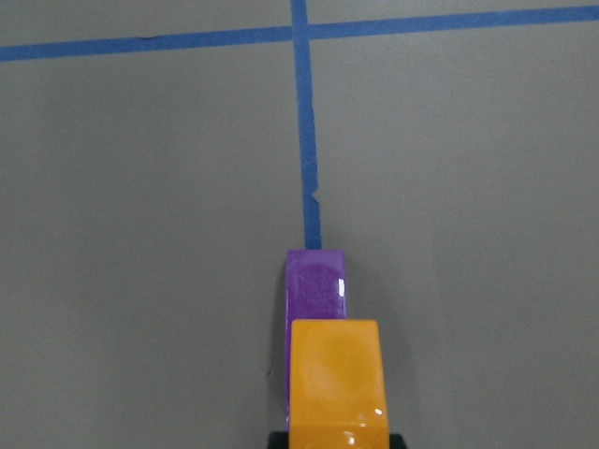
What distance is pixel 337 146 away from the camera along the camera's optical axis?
26.1 cm

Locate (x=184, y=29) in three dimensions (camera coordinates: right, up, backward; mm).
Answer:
(-73, 122, -272)

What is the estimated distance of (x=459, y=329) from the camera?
24.6 centimetres

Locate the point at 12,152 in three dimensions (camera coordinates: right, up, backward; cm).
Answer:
(-17.7, 4.4, -26.5)

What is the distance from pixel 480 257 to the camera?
251 mm

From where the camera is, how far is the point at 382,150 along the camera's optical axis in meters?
0.260

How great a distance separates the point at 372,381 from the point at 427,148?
0.157 metres

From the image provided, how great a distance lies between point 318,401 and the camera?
0.478ft

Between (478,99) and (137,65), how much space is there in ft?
0.694

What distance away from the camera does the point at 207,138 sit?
10.35 inches

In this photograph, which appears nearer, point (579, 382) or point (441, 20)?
point (579, 382)

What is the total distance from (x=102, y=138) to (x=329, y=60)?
0.484 feet

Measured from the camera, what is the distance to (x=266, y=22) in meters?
0.271

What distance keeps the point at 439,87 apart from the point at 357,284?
13.0 centimetres

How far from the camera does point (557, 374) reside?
0.793 ft

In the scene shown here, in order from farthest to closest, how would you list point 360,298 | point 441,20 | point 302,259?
1. point 441,20
2. point 360,298
3. point 302,259

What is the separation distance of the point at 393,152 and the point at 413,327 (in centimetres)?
10.4

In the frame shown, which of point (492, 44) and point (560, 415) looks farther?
point (492, 44)

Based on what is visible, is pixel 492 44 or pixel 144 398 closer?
pixel 144 398

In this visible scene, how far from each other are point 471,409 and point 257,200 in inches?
6.64

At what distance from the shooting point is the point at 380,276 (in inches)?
9.86

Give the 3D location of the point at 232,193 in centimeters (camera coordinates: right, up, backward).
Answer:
(-4.1, 1.8, -25.8)

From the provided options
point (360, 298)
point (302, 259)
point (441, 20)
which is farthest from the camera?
point (441, 20)
